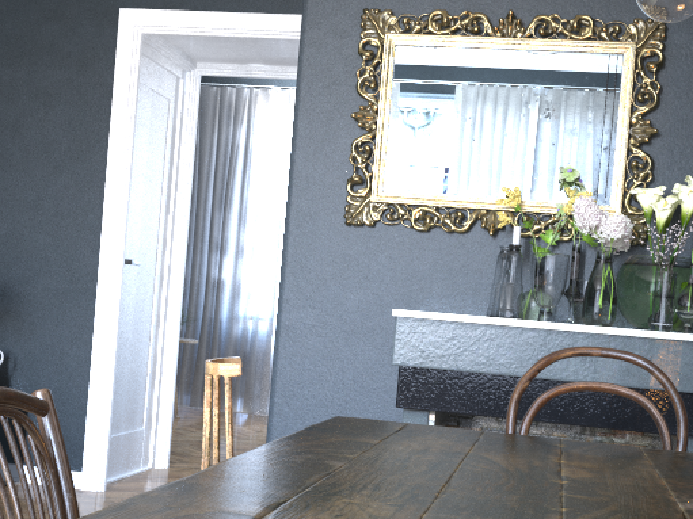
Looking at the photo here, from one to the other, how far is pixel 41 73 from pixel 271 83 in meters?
4.87

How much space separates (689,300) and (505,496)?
90.3 inches

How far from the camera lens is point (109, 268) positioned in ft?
18.5

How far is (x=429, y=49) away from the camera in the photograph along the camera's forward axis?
429 cm

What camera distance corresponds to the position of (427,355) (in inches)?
144

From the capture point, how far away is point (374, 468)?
5.84 feet

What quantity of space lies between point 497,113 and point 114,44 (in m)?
2.26

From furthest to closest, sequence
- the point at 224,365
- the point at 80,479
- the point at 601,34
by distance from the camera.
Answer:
the point at 80,479 > the point at 601,34 > the point at 224,365

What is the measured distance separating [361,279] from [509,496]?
272cm

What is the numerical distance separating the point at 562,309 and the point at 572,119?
2.14 ft

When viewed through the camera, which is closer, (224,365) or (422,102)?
(224,365)

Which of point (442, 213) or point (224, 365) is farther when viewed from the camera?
point (442, 213)

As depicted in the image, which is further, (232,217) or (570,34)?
(232,217)

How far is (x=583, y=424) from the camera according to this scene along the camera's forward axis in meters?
3.58

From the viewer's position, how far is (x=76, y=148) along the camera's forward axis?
18.8ft

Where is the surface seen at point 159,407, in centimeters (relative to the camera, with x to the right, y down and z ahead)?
(-103, 81, 652)

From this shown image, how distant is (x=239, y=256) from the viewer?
1028 centimetres

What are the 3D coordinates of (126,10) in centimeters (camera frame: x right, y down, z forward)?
(-103, -117, 569)

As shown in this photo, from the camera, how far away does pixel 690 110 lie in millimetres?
4146

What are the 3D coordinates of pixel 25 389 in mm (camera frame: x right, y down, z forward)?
(-1547, 626, 5718)

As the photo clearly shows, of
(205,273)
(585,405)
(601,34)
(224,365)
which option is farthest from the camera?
(205,273)

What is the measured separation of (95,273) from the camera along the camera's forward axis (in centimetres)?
569

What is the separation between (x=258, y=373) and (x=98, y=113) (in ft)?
15.8
